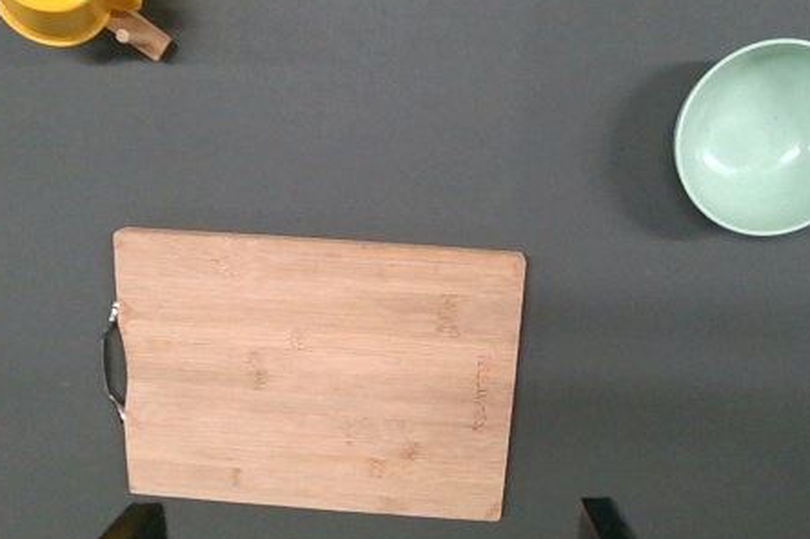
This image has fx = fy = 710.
> How wide does the wooden cutting board near (x=311, y=372) measure?
32.2 cm
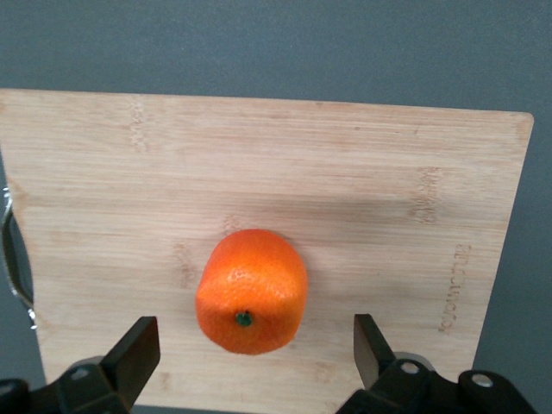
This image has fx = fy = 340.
> How wide does the orange near (x=252, y=291) measure?
5.8 cm
